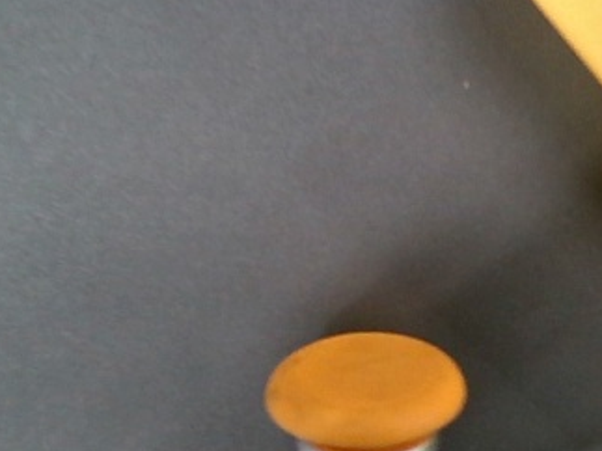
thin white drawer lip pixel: No thin white drawer lip in view
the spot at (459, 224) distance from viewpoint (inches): 6
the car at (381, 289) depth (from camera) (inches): Not in the image
